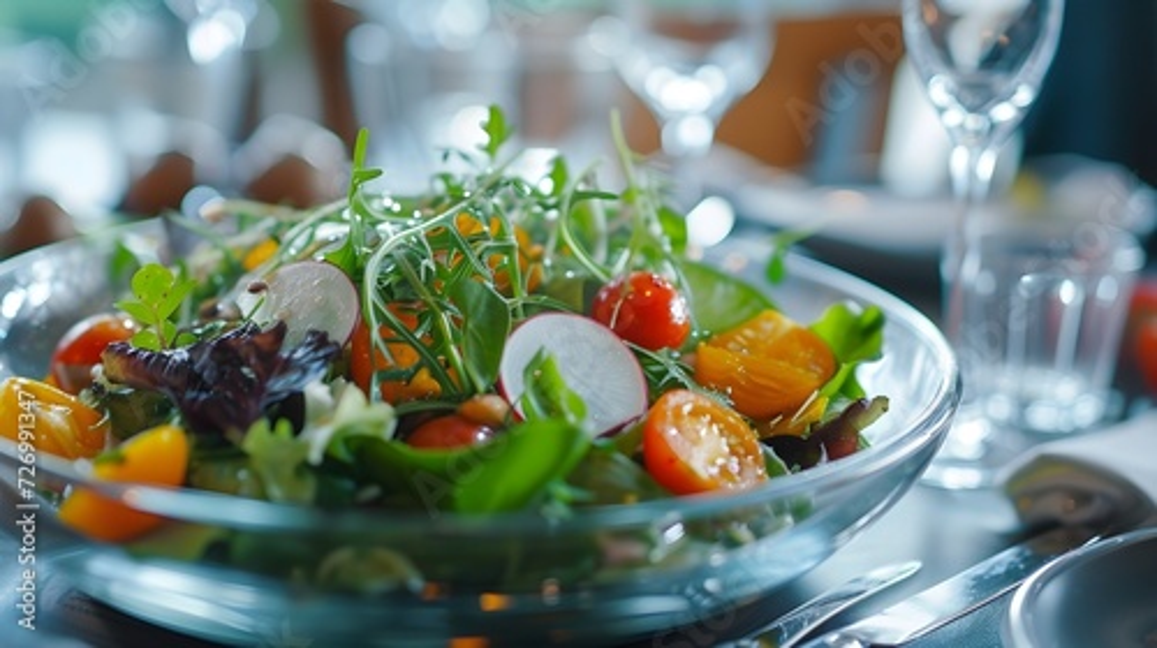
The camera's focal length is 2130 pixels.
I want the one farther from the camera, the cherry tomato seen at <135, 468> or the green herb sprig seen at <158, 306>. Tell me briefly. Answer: The green herb sprig.
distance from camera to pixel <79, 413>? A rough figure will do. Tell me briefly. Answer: Pixel <79, 413> sits about 503 mm away.
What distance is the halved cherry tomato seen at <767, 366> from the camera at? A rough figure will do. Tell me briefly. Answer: Roughly 532 mm.
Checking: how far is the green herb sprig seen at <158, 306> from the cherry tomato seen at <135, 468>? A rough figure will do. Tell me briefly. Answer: Straight line: 89 mm.
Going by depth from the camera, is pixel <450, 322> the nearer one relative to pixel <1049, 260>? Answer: yes
